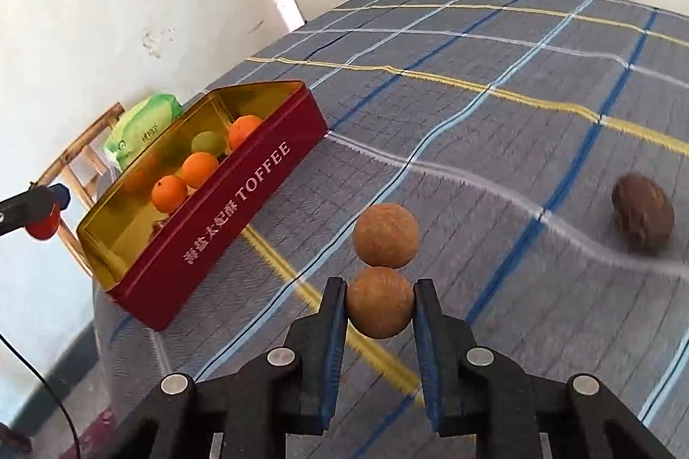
(1) Which one is farther, camera-wise: the grey plaid tablecloth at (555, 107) or the dark brown fruit at (643, 212)? Answer in a sentence.
Solution: Between the dark brown fruit at (643, 212) and the grey plaid tablecloth, the one that lies farther from the camera is the grey plaid tablecloth.
(2) The small tan round fruit at (381, 302) — how wide is it in reality? Give it in cm. Roughly is fine. Answer in a sentence.
Solution: The width of the small tan round fruit at (381, 302) is 2 cm.
(3) What's the depth to the small tan round fruit at (381, 302)? Give it in cm. Roughly is fine. Answer in a sentence.
Solution: From the viewpoint of this photo, the small tan round fruit at (381, 302) is 11 cm away.
